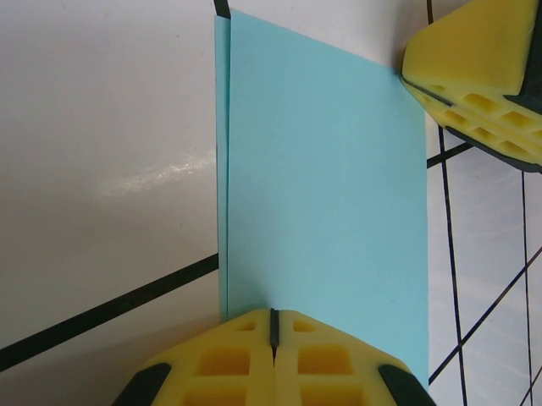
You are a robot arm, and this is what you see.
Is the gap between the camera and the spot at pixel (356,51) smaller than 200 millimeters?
Yes
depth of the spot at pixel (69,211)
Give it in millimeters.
Around 64 millimeters
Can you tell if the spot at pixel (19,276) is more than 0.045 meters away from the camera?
Yes
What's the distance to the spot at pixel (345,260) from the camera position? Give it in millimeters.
Around 114 millimeters
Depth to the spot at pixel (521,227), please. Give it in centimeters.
Around 21.8 centimeters
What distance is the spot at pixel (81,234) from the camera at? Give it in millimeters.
Around 66 millimeters
